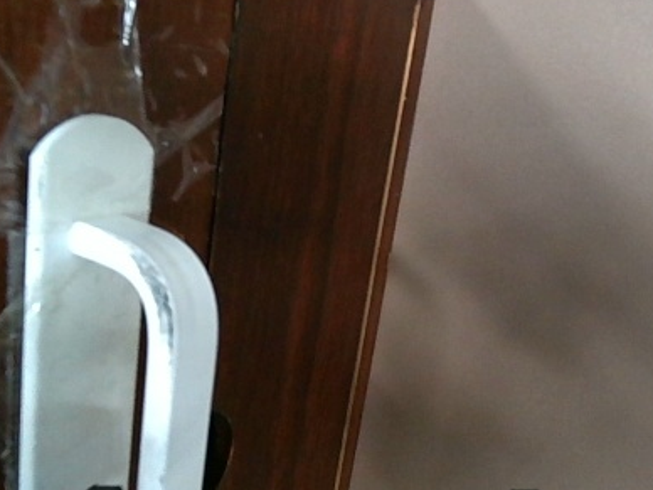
### How far is the spot at pixel (x=458, y=470) to the spot at pixel (x=366, y=106) (centimetres)? Leave out the unit.
16.8

### The spot at pixel (x=413, y=88) and the spot at pixel (x=142, y=115): which of them is farther from the lens?
spot at pixel (x=413, y=88)

### Work out whether the spot at pixel (x=359, y=202) or the spot at pixel (x=458, y=470) is the more distant one.
spot at pixel (x=458, y=470)

### What distance separates the spot at pixel (x=571, y=334) from the camera (centimetres)? Leave out the unit.
25.6

### What is the depth value of the spot at pixel (x=241, y=58) (centimetres)? Leave out the unit.
17.5

### I want to know how far the spot at pixel (x=366, y=106) is from the camera. In centimetres, please. Leave out the unit.
23.6

### How much is the distance from the spot at pixel (x=413, y=88) to the spot at pixel (x=571, y=334) (centimetres)? Leave out the unit.
11.8

